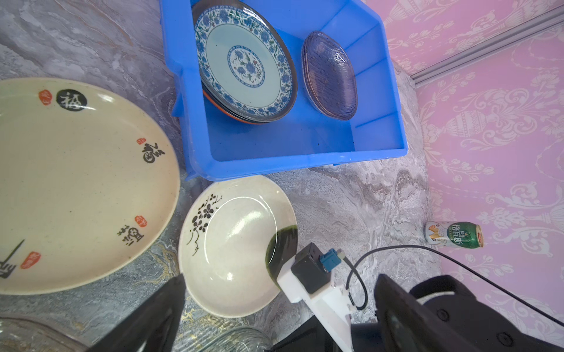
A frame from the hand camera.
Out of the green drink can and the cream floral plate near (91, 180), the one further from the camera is the green drink can.
